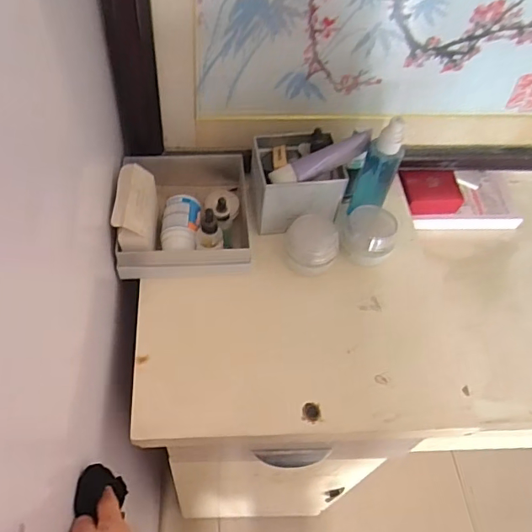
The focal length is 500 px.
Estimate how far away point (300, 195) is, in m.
0.610
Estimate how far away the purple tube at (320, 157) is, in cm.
59.6
